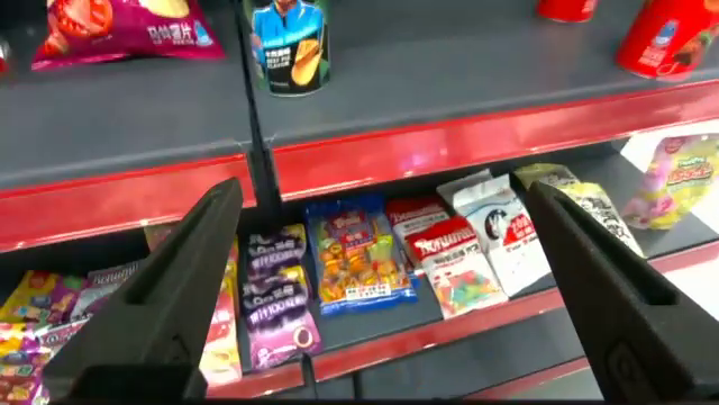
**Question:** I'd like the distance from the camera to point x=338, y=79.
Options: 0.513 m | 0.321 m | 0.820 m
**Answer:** 0.321 m

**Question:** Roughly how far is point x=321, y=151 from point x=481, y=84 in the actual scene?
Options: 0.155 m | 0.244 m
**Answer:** 0.155 m

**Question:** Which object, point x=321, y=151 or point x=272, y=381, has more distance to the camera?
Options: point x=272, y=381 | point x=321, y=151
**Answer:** point x=272, y=381

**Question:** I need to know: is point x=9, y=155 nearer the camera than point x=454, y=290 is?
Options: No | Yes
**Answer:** Yes

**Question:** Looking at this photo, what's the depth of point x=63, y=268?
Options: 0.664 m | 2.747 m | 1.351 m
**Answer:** 0.664 m

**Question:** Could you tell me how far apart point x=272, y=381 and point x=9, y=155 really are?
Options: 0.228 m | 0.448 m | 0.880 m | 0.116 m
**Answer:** 0.448 m

